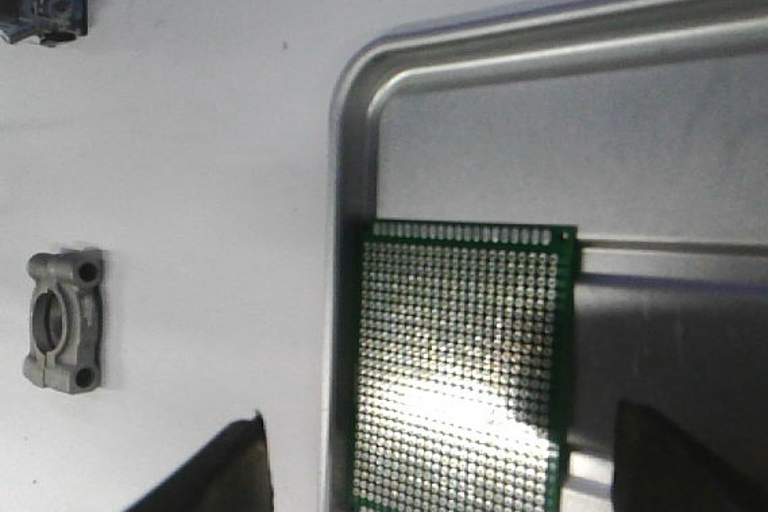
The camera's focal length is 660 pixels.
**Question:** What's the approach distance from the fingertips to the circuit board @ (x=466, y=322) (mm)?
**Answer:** Approximately 46 millimeters.

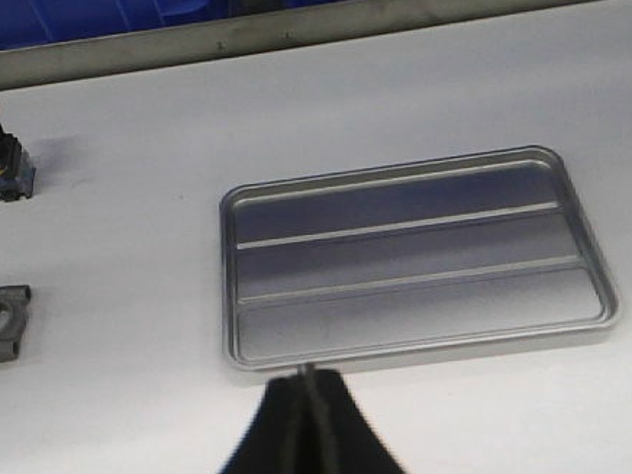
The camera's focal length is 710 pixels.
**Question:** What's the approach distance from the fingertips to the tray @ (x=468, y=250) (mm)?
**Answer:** Approximately 322 millimeters.

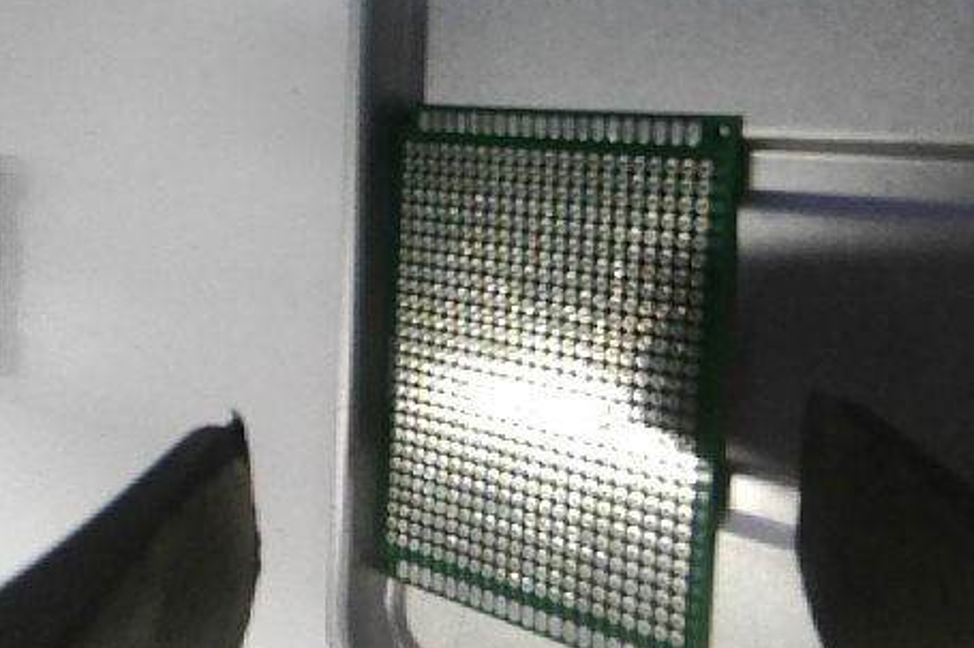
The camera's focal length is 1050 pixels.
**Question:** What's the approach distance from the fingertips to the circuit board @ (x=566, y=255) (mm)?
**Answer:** Approximately 47 millimeters.

